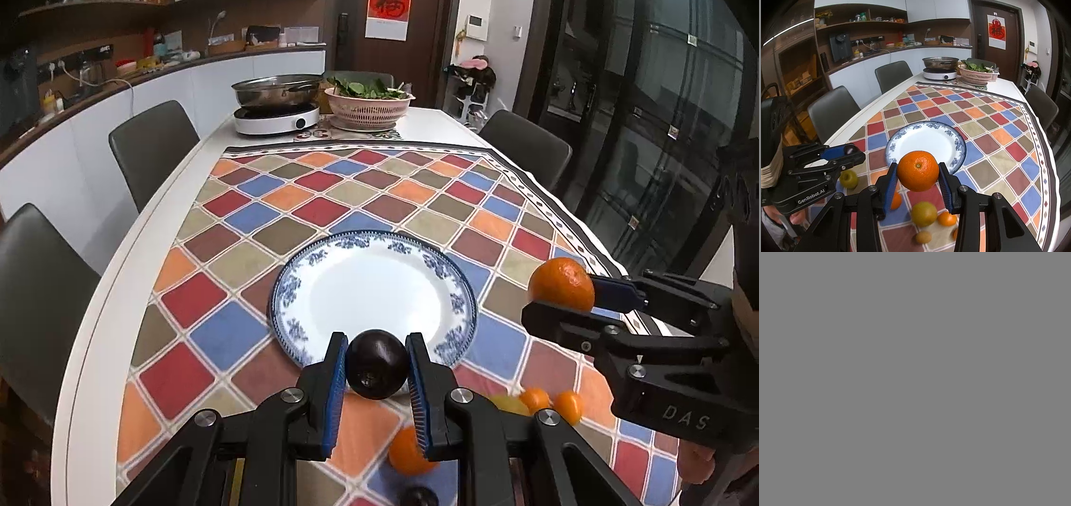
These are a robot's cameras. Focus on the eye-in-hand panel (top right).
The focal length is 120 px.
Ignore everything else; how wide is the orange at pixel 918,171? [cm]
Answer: Approximately 3.7 cm
